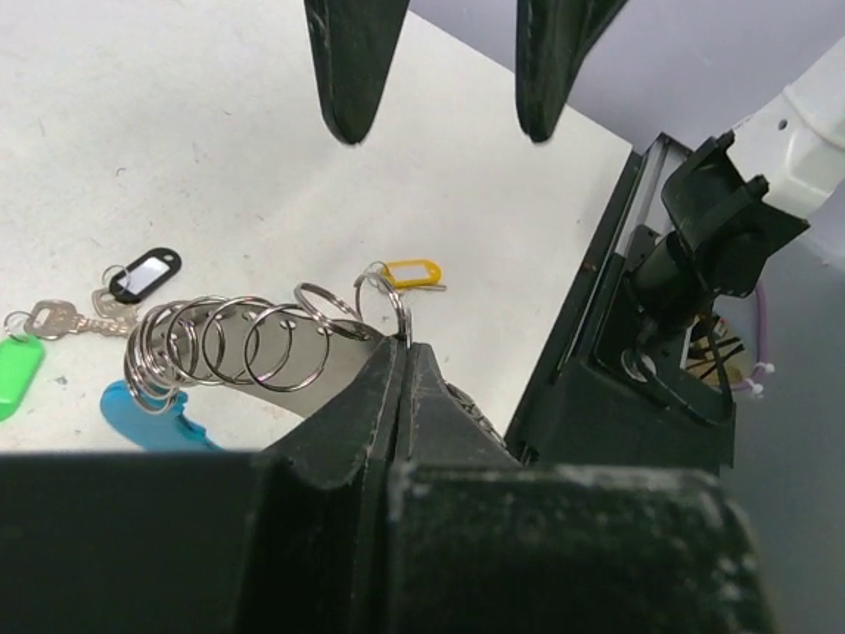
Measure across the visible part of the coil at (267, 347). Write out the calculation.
Real size ≈ 2.5 cm
Opposite edges: (258, 299), (276, 393)
Size in pixels = √((276 - 258)² + (393 - 299)²) = 96 px
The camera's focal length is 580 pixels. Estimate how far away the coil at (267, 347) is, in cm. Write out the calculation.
Depth = focal length · real size / size in pixels = 580 · 2.5 / 96 = 15.1 cm
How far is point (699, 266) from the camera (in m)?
0.411
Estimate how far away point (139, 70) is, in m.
0.466
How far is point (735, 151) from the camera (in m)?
0.385
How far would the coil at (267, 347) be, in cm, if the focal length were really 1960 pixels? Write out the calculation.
Depth = focal length · real size / size in pixels = 1960 · 2.5 / 96 = 51.0 cm
